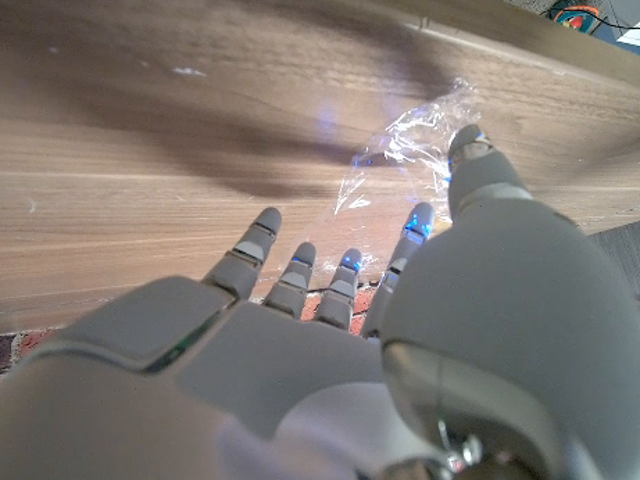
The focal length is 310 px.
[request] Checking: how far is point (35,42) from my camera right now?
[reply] Around 0.093m.
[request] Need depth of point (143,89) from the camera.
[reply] About 0.112m from the camera.
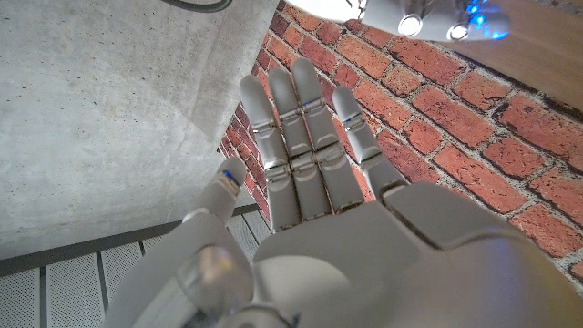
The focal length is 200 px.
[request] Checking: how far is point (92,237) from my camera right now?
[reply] Around 1.170m.
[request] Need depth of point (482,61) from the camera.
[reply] About 0.448m from the camera.
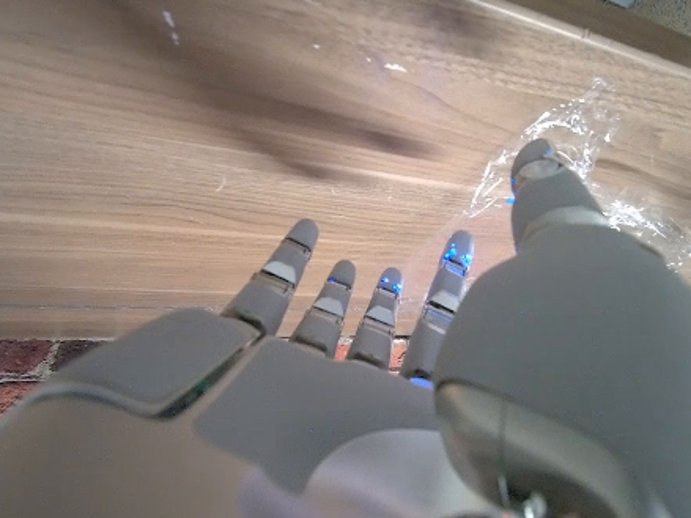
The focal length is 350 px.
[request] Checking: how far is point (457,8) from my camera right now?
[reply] Around 0.127m.
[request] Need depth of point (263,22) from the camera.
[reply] About 0.137m from the camera.
